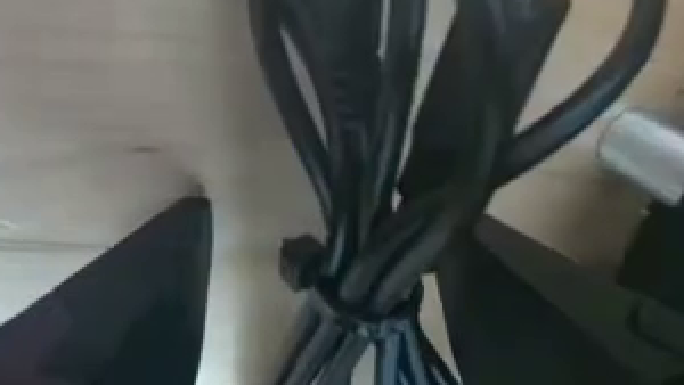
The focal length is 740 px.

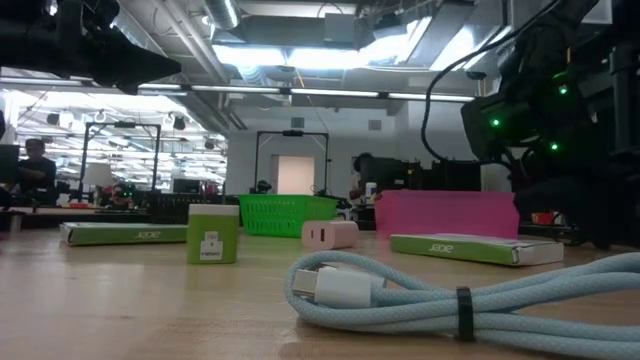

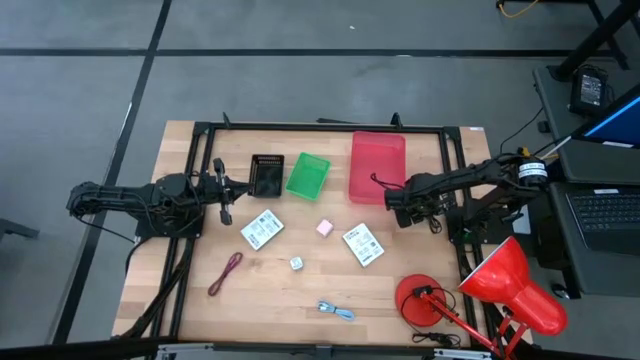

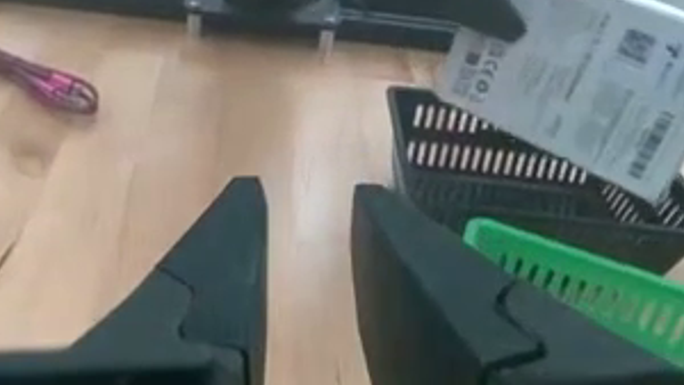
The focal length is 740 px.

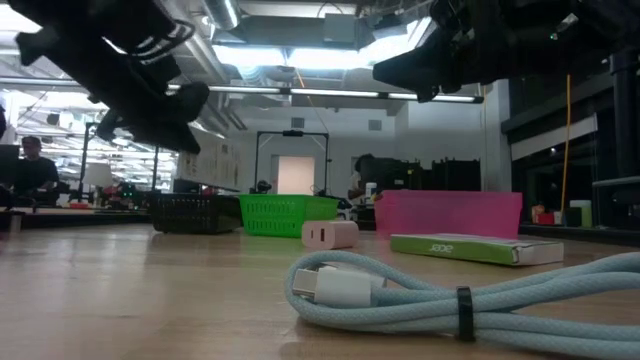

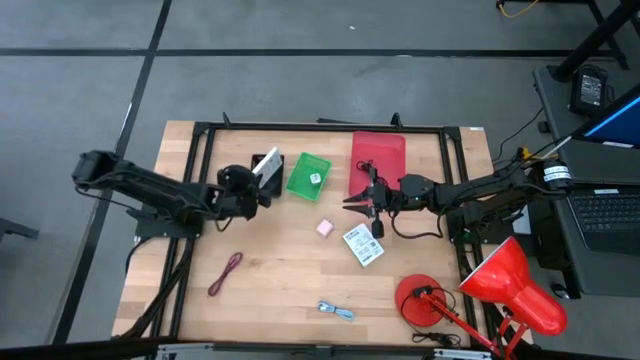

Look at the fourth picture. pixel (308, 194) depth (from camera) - 43.8 centimetres
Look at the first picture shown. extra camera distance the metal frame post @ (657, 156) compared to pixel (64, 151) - 4.8 centimetres
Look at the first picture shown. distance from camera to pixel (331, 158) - 8.6 centimetres
